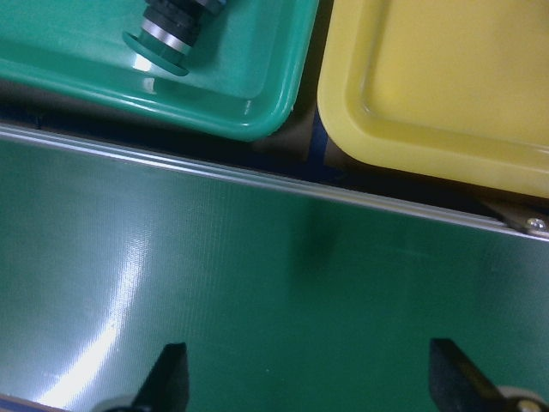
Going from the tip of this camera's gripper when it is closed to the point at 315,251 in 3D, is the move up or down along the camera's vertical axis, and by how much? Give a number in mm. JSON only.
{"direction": "up", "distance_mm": 36}

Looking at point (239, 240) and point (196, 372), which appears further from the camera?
point (196, 372)

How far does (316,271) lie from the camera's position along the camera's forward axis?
18.8 centimetres

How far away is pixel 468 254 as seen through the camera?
176 millimetres

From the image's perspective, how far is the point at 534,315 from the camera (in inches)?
7.06

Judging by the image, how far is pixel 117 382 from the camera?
21.9cm

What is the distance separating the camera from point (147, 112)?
22.3 centimetres

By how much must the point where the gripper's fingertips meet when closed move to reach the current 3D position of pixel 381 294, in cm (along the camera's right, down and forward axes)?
(3.7, -1.6, 2.6)

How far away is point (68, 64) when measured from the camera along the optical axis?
0.768 feet

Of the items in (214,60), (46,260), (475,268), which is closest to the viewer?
(475,268)

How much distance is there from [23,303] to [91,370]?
0.169 feet

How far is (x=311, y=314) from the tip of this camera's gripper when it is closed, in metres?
0.034

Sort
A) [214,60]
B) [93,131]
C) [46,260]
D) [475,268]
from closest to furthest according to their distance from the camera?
1. [475,268]
2. [46,260]
3. [214,60]
4. [93,131]

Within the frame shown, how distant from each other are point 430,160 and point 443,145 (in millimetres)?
13

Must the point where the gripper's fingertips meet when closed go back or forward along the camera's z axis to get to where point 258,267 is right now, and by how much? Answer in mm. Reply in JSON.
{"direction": "forward", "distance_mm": 31}

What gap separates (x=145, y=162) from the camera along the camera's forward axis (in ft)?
0.605

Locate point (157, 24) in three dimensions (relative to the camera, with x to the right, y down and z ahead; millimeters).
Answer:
(-61, -92, 203)

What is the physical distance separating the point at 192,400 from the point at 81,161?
0.137 metres

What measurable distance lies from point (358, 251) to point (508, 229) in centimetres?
6.5

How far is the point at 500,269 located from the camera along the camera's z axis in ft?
0.577

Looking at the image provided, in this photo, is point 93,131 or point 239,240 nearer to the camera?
point 239,240

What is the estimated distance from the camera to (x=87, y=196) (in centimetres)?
19.4

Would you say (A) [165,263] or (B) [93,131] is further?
(B) [93,131]

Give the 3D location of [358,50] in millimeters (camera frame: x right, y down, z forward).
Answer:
(41, -78, 199)

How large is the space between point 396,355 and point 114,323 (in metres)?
0.145

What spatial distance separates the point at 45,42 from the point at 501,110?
270 millimetres

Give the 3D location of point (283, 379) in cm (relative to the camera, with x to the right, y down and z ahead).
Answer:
(0.4, 8.9, 20.5)
